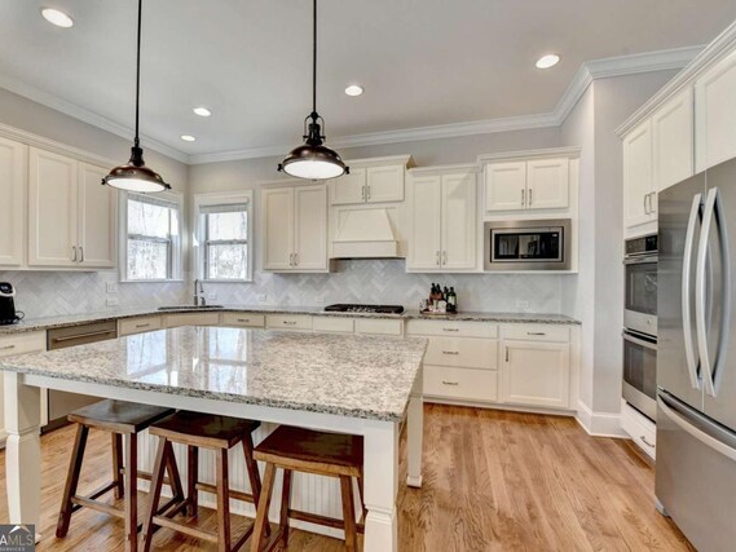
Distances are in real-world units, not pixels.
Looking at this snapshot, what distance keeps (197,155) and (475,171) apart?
368cm

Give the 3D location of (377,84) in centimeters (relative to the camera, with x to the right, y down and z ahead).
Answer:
(8, -166, 304)

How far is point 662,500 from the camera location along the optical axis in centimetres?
181

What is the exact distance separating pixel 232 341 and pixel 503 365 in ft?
8.01

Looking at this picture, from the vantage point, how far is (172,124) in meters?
3.84

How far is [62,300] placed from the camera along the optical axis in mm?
3344

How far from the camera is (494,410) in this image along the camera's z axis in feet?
11.1

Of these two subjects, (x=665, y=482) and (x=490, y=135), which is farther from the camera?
(x=490, y=135)

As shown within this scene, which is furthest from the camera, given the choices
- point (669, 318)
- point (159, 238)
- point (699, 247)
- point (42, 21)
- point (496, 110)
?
point (159, 238)

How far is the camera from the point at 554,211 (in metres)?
3.26

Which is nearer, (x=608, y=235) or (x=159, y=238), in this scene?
(x=608, y=235)

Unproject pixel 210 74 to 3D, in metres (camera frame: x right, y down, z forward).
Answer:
(-1.30, -1.66, 2.88)

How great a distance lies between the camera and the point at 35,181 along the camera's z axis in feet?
9.24

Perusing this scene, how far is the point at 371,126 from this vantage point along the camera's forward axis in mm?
3887

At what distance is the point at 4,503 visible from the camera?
191 centimetres

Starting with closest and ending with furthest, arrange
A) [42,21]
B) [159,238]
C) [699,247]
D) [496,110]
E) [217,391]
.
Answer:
[217,391]
[699,247]
[42,21]
[496,110]
[159,238]

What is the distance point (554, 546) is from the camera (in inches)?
65.5

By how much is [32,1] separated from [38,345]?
228cm

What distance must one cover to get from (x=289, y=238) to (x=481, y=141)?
2437 mm

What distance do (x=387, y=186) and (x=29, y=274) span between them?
3404 millimetres

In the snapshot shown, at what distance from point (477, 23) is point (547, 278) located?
2.46m

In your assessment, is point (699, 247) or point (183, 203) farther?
point (183, 203)

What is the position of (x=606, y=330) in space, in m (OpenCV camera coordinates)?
(1.87, 0.43, 2.77)
